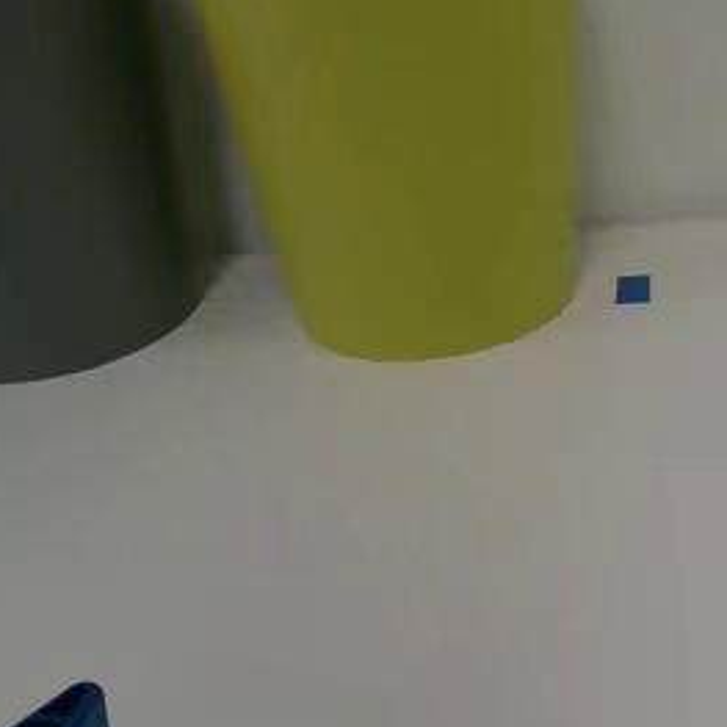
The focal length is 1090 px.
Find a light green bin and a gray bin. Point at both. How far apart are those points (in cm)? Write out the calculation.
Light green bin: at (404, 98), depth ≈ 48.1 cm
Gray bin: at (23, 142), depth ≈ 51.8 cm
Gap in the image plane ≈ 18.7 cm
Depth gap = 51.8 - 48.1 = 3.7 cm
Distance = sqrt(gap in the image plane^2 + depth gap^2) = sqrt(18.7^2 + 3.7^2) = 19.1 cm
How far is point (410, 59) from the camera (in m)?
0.47
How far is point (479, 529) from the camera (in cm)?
42.3
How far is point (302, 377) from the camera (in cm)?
55.5
